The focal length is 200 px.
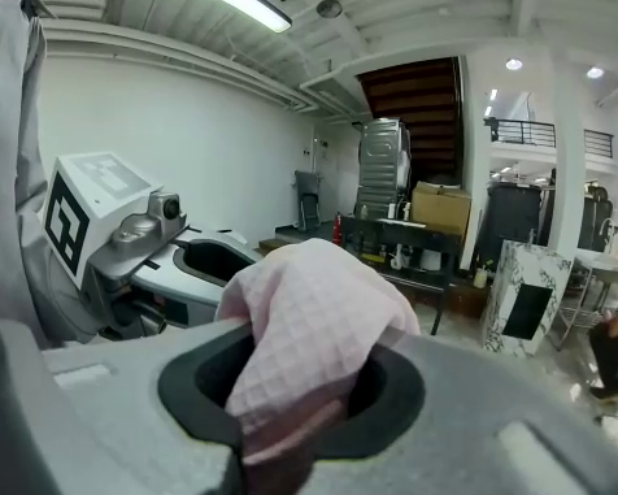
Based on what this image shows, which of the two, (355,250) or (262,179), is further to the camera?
(262,179)

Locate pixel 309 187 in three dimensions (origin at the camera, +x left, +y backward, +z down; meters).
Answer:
(-0.018, -3.546, -1.116)

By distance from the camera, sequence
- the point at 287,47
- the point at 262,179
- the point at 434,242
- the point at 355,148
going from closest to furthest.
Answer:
the point at 434,242 → the point at 287,47 → the point at 262,179 → the point at 355,148

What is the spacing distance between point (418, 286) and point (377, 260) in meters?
0.55

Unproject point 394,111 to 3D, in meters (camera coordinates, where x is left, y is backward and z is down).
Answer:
(-1.299, -2.349, -1.960)

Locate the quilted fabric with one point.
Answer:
[309,324]

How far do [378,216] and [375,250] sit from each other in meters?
0.40

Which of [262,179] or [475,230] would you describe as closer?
[475,230]

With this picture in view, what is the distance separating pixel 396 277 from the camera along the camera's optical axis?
1.70 metres

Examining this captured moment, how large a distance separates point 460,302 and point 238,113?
3.48m

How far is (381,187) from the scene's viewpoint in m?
2.16

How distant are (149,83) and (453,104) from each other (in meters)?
3.73

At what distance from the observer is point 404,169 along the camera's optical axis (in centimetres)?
209.4

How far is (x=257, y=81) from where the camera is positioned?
6.278 ft

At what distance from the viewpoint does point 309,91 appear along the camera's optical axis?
2312mm

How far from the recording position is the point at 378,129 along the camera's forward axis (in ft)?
6.56

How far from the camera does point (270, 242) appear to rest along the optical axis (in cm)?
306.0

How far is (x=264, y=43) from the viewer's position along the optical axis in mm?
1517
